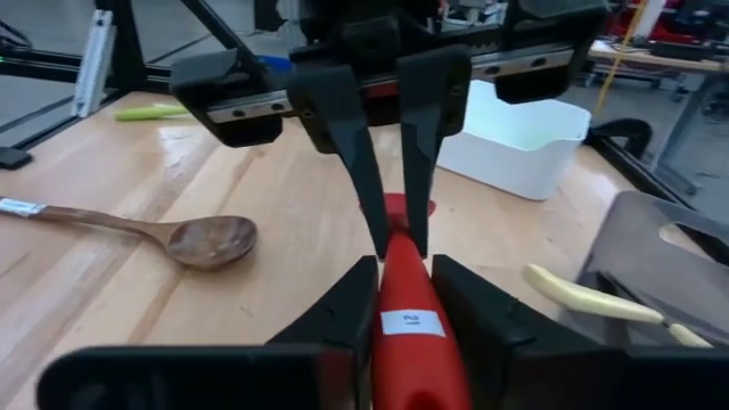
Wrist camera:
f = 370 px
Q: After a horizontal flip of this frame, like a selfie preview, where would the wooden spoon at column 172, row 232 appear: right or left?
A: right
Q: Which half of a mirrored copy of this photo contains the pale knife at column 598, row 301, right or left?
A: left
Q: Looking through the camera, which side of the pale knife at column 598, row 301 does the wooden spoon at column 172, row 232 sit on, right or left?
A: left
